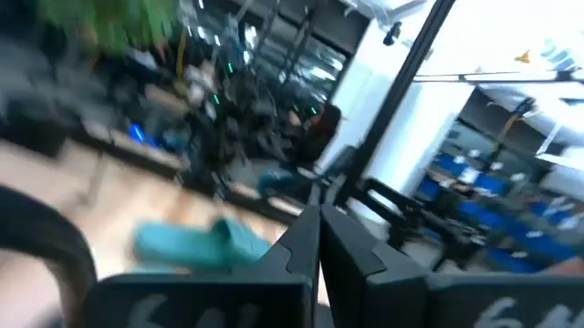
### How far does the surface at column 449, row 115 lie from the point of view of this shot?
That's 395.3 cm.

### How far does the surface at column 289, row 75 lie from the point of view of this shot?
That's 395.1 cm.

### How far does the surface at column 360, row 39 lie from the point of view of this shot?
That's 386.8 cm.

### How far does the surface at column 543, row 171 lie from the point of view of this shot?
That's 412.6 cm.

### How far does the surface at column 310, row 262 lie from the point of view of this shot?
That's 6.5 cm.

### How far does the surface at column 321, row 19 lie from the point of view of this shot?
That's 383.0 cm.

